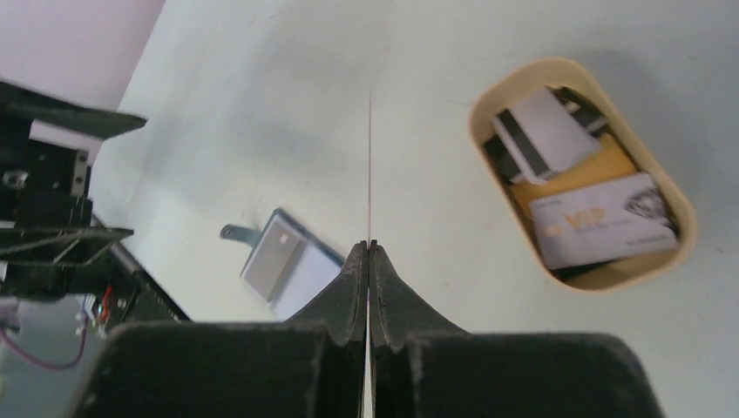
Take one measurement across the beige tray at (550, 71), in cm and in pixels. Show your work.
Physical size ≈ 18.9 cm
Edges: (509, 76), (644, 279)
Size in pixels = √((644 − 509)² + (279 − 76)²) = 244 px
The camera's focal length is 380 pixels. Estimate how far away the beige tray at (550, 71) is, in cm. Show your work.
Depth = focal length × physical size ÷ size in pixels = 380 × 18.9 ÷ 244 = 29.4 cm
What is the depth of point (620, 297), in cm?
28.2
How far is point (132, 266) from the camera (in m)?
0.621
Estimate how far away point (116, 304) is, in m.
0.616
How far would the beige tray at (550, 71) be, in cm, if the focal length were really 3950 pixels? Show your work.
Depth = focal length × physical size ÷ size in pixels = 3950 × 18.9 ÷ 244 = 306.0 cm
